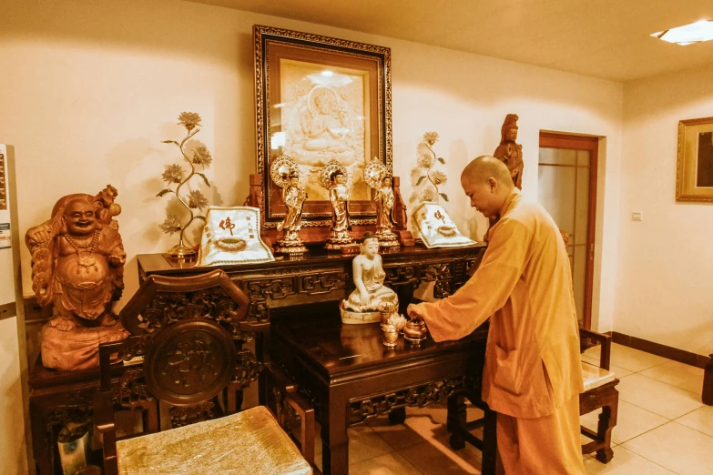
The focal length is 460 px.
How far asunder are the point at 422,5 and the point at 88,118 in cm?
192

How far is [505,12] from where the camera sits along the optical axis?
2738mm

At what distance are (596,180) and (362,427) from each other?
3.40 metres

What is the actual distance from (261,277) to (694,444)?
2.78 metres

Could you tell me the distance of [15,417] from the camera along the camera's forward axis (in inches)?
80.2

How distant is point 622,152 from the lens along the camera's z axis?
15.3 ft

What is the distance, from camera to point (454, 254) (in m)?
2.89

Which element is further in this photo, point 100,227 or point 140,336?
point 100,227

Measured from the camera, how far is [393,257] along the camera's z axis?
2.62 m

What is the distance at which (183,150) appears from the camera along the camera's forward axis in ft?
8.50

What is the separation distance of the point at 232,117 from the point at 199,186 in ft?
1.49

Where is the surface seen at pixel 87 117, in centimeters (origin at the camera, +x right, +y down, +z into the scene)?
(-138, -62, 237)

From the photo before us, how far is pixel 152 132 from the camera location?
252 cm

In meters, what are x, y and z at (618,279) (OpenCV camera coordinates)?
(2.70, 0.44, 4.74)

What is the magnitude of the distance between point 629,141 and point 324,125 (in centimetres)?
338

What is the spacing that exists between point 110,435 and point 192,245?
127 centimetres

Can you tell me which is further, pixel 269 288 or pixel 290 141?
pixel 290 141

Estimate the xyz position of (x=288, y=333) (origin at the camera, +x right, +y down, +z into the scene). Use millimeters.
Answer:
(-347, 488, 2342)

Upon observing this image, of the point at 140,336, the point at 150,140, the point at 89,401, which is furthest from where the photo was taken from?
the point at 150,140

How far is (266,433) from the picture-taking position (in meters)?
1.81

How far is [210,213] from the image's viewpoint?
2.37 meters

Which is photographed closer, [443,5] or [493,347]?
[493,347]

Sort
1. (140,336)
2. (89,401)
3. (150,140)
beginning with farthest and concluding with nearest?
(150,140) → (89,401) → (140,336)
